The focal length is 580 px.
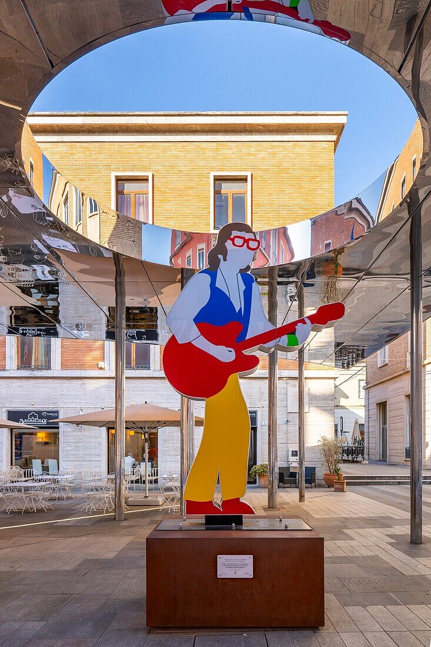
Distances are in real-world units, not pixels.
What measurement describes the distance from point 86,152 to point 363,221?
15.2m

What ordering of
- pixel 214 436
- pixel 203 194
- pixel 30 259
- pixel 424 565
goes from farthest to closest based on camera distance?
pixel 203 194
pixel 30 259
pixel 424 565
pixel 214 436

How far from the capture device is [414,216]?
9.39 m

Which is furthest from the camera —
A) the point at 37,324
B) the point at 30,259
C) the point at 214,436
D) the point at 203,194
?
the point at 203,194

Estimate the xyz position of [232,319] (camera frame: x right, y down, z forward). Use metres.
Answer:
(0.20, -0.05, 6.94)

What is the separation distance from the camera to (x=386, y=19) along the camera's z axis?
555cm

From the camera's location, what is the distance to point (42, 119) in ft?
72.1

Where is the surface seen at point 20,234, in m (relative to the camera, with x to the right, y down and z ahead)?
(-3.45, -1.56, 10.27)

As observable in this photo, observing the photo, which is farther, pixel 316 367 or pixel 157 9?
pixel 316 367

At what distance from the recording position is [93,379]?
23922 mm

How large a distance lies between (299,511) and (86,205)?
942cm

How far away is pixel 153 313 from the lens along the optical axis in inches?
653

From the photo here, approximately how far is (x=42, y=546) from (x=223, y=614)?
5775mm

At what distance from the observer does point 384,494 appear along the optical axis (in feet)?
62.5

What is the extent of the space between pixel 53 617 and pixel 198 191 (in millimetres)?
17871

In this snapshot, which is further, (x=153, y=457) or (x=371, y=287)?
(x=153, y=457)

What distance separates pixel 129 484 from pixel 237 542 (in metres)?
15.2

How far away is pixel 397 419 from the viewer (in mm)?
34094

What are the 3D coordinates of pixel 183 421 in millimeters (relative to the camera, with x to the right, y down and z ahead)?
(-698, 2113, 12539)

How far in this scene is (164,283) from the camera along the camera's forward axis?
13.2m

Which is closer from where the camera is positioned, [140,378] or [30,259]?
[30,259]

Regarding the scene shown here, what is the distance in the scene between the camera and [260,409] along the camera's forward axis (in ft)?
77.5

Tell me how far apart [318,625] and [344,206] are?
23.4 feet
